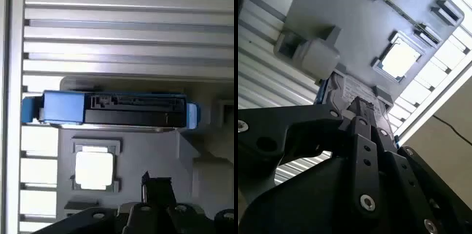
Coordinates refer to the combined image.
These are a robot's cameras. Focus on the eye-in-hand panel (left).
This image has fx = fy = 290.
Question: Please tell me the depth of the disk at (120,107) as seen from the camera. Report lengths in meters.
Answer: Roughly 0.189 meters from the viewpoint.

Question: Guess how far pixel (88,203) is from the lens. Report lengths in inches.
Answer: 13.5 inches from the camera.

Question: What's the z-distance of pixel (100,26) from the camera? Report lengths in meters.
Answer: I'd say 0.337 meters.

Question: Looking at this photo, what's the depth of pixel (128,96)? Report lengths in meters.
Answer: 0.190 meters, roughly.

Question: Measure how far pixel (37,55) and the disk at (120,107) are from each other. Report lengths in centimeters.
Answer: Straight line: 19.9 centimeters.

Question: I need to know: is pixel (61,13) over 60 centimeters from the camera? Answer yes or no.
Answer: no

